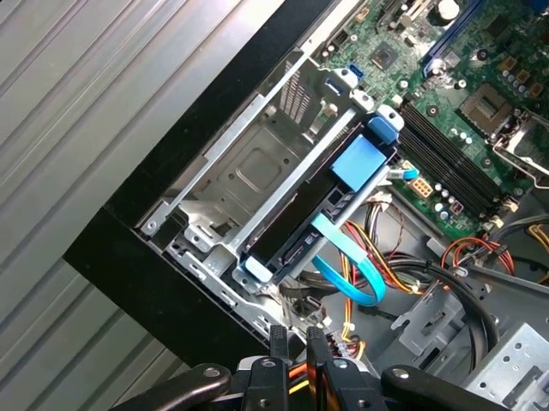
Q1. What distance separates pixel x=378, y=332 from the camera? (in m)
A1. 0.348

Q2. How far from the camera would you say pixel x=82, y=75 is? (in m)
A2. 0.337

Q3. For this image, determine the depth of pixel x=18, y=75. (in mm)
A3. 333

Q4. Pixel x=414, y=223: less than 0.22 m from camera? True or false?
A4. false

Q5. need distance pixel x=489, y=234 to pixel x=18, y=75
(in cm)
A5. 48.8

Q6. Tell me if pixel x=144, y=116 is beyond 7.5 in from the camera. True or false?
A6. true

